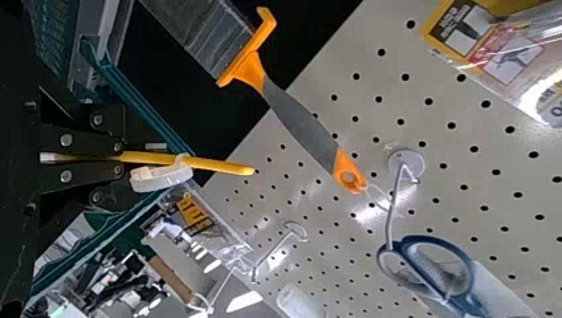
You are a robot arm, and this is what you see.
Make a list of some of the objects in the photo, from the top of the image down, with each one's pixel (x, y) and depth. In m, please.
1. yellow packaged tool: [517, 56], 0.141 m
2. metal pegboard hook: [408, 164], 0.275 m
3. metal pegboard hook: [294, 229], 0.393 m
4. blue-handled scissors: [453, 293], 0.219 m

